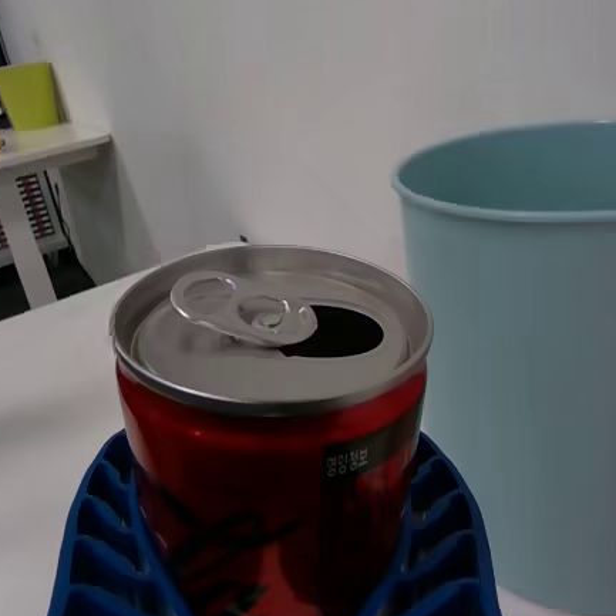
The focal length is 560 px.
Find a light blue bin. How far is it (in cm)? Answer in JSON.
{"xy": [517, 259], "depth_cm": 21.9}
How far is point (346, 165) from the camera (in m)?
0.59
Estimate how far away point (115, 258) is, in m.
2.01
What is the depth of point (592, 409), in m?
0.23
